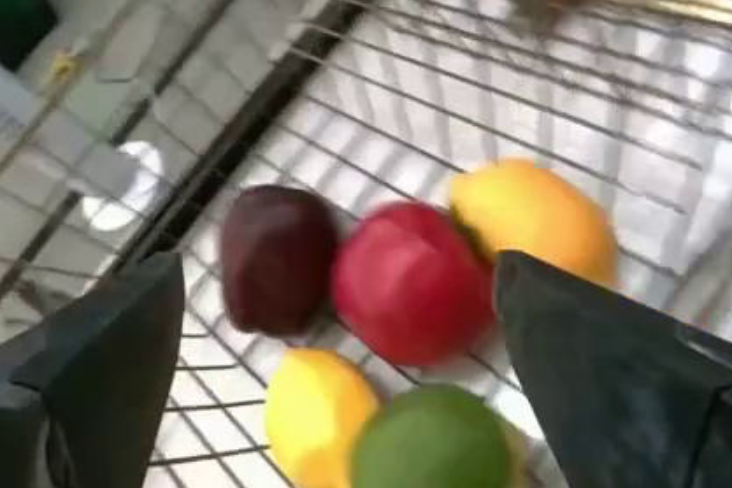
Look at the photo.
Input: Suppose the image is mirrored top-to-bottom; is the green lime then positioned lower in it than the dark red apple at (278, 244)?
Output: no
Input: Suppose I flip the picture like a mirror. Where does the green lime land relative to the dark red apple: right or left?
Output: left
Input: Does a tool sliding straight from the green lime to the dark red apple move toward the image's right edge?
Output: no
